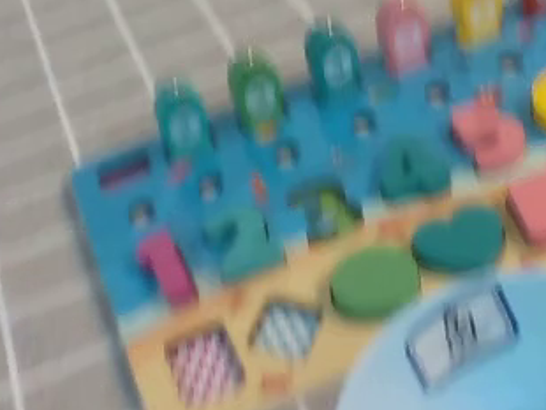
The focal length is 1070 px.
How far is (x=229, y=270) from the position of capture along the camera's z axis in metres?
0.465

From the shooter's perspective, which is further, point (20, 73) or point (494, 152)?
point (20, 73)

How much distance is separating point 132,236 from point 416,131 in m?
0.145

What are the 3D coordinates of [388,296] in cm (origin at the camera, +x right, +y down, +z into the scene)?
(4.6, 3.6, 42.7)

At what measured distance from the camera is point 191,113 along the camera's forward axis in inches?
20.98

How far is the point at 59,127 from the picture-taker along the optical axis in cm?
60.5

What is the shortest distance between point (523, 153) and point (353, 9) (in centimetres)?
18.4

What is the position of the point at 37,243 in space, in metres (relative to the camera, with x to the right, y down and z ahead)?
(-0.114, 0.019, 0.527)

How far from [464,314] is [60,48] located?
0.393 m

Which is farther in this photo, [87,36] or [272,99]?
[87,36]

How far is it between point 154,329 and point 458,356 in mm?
142

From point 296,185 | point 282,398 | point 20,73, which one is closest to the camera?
point 282,398

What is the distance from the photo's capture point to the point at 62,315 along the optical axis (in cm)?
48.3

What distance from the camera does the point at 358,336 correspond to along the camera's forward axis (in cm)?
42.5

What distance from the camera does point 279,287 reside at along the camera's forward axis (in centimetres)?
45.7

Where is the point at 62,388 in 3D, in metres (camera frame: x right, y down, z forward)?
(-0.086, 0.075, 0.449)

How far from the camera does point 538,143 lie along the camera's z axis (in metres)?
0.488

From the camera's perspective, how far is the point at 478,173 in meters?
0.482

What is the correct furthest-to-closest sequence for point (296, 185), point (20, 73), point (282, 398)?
1. point (20, 73)
2. point (296, 185)
3. point (282, 398)

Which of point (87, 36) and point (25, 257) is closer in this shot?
point (25, 257)

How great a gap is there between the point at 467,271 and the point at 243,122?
0.166 metres

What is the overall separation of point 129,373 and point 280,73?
212mm

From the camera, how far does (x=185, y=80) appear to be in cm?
60.9
